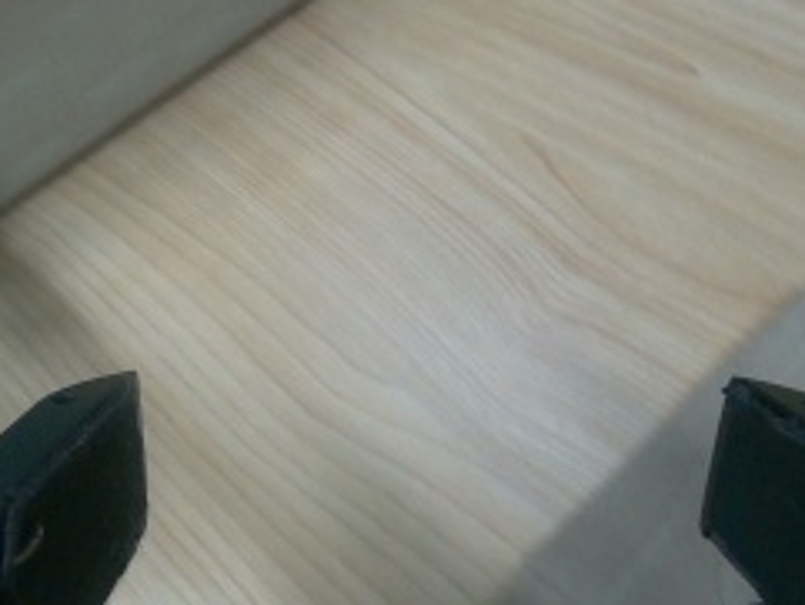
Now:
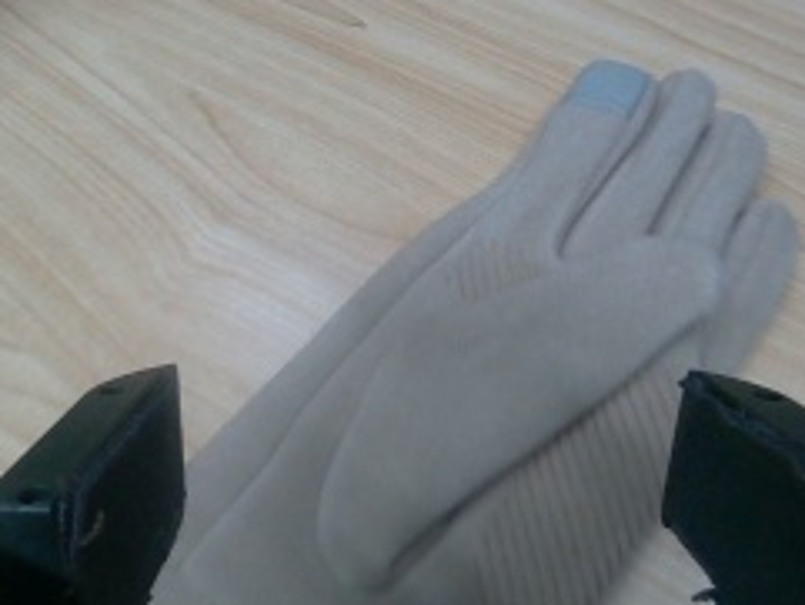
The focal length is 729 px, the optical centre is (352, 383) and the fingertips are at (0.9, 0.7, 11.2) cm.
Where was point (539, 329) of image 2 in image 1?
out of view
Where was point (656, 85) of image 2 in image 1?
out of view
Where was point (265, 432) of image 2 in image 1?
[655, 491]
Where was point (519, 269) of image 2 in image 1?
out of view
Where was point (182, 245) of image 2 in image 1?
[535, 291]
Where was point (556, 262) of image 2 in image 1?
out of view
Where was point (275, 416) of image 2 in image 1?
[663, 475]
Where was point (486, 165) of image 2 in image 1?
out of view
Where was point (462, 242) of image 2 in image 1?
out of view
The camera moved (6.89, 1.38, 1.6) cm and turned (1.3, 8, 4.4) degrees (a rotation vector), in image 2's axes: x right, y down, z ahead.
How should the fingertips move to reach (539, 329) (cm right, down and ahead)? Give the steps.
Match in image 1: out of view, so can't triangulate
Depth by eye: about 16.8 cm
Right of the camera = (x - centre x) * depth / focal length = (539 - 352) * 16.8 / 729 = 4.3 cm
Down from the camera = (y - centre y) * depth / focal length = (329 - 383) * 16.8 / 729 = -1.2 cm
From the fingertips = (right, down, depth) - fingertips = (4.3, -1.2, 16.8) - (0.9, 0.7, 11.2) = (3.4, -1.9, 5.6) cm
Would closing now pinch that exact spot? no
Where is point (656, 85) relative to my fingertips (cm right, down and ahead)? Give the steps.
Match in image 1: out of view, so can't triangulate
Depth by eye: about 20.4 cm
Right of the camera = (x - centre x) * depth / focal length = (656 - 352) * 20.4 / 729 = 8.5 cm
Down from the camera = (y - centre y) * depth / focal length = (85 - 383) * 20.4 / 729 = -8.3 cm
From the fingertips = (right, down, depth) - fingertips = (8.5, -8.3, 20.4) - (0.9, 0.7, 11.2) = (7.6, -9.0, 9.2) cm
Would closing now pinch that exact spot? no
